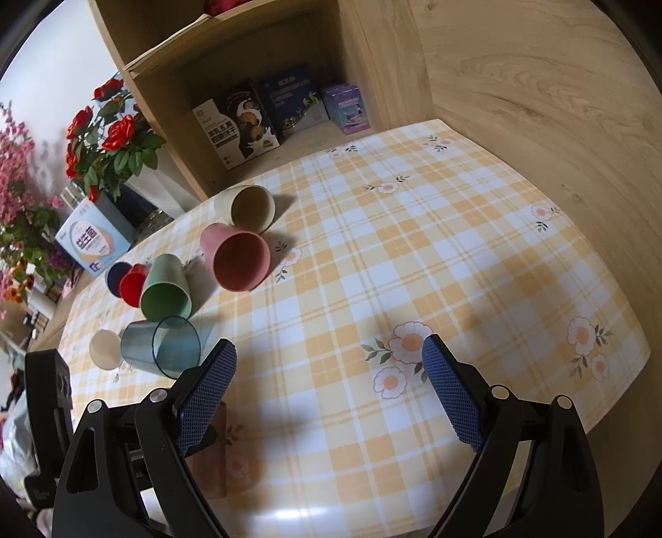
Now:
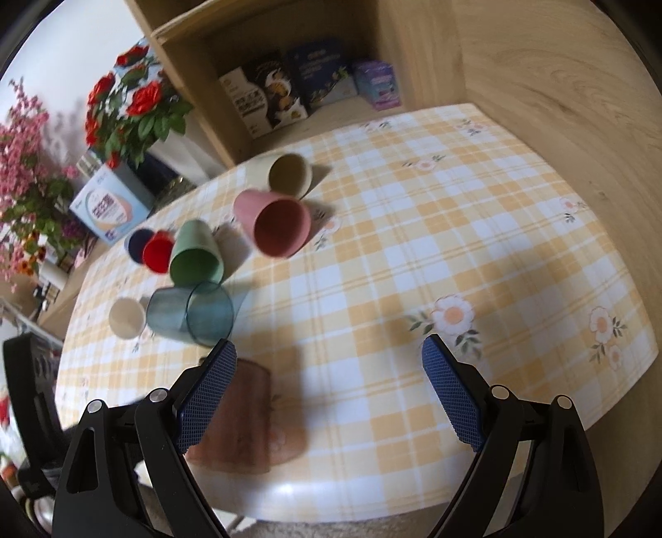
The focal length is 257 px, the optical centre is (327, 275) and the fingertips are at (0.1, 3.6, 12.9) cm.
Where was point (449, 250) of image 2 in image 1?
[409, 274]
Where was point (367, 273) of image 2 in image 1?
[324, 303]
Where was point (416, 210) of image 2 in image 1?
[376, 235]
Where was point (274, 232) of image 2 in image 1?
[236, 266]
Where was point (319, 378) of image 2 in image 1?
[278, 410]
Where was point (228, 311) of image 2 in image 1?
[195, 344]
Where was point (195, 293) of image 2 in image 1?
[166, 327]
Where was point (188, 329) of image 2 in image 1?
[156, 363]
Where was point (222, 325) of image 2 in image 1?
[191, 358]
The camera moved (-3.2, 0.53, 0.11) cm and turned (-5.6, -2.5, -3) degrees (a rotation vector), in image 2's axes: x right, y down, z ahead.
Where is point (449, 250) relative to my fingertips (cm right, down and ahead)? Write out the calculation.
Same point in image 1: (409, 274)
Lens distortion: too large to triangulate
Estimated depth ≈ 23.6 cm
Right of the camera ≈ 12.3 cm
Down from the camera ≈ -2.5 cm
From the fingertips = (right, down, depth) - fingertips = (12.3, -2.5, 23.6) - (0.1, 3.6, 12.9) = (12.2, -6.1, 10.7) cm
Is that point where the fingertips would close? no
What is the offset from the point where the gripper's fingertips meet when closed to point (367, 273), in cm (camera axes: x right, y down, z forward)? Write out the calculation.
Same point in image 1: (324, 303)
Lens distortion: small
Without the rotation = (324, 303) rotated by (5.6, 2.5, 3) degrees = (334, 278)
Parallax in x = 334 - 367 = -33 px
Pixels from centre = 334 - 327 = 7 px
Depth = (focal length * move right - pixels from centre * move ahead) / parallax = (257 * (-3.2) - 7 * 0.11) / (-33) = (-822.4 - 0.77) / (-33) = -823.17 / (-33) = 24.9 cm
Right of the camera = (x - centre x) * depth / focal length = (367 - 327) * 24.9 / 257 = 3.9 cm
Down from the camera = (y - centre y) * depth / focal length = (273 - 275) * 24.9 / 257 = -0.2 cm
From the fingertips = (right, down, depth) - fingertips = (3.9, -0.2, 24.9) - (0.1, 3.6, 12.9) = (3.8, -3.8, 12.0) cm
Is that point where the fingertips would close? no
